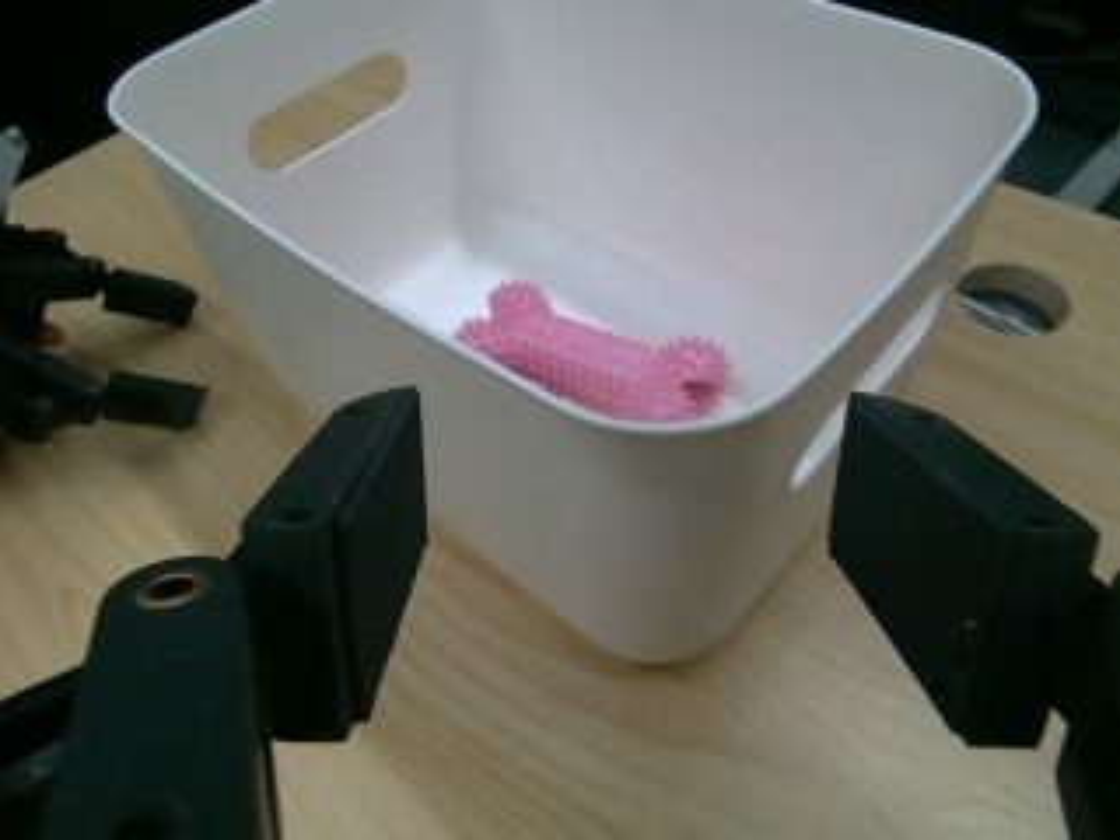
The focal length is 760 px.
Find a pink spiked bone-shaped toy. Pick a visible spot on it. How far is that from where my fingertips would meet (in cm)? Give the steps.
Where the fingertips would meet: at (629, 463), depth ~ 11.2 cm
Pink spiked bone-shaped toy: at (600, 358), depth ~ 31.0 cm
Forward = object depth - fingertip depth = 31.0 - 11.2 = 19.8 cm
Right of the fingertips ~ 0.4 cm
Down from the fingertips ~ -3.1 cm
Distance = sqrt(forward**2 + right**2 + down**2) = sqrt(19.8**2 + 0.4**2 + (-3.1)**2) = 20.0 cm
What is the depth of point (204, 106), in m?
0.286
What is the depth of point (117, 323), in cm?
40.2
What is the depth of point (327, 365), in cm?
24.5
